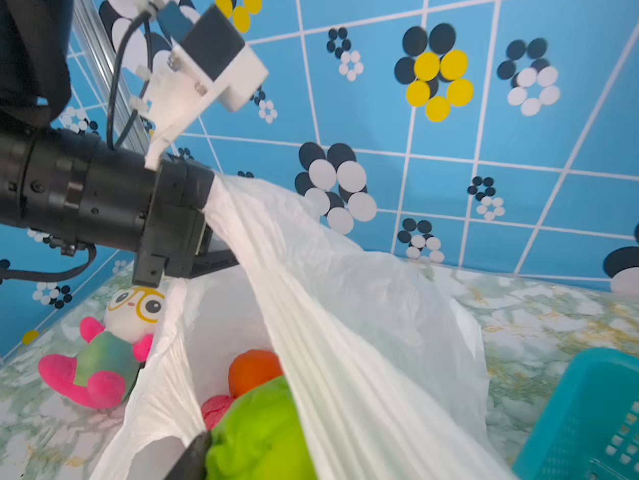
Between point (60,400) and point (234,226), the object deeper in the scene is point (60,400).
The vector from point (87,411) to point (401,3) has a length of 65.9 centimeters.
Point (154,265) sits 17.7 centimeters from the camera.
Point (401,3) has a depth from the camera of 45.5 centimeters.
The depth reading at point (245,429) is 7.8 centimeters.
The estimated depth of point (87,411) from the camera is 44.6 centimeters.
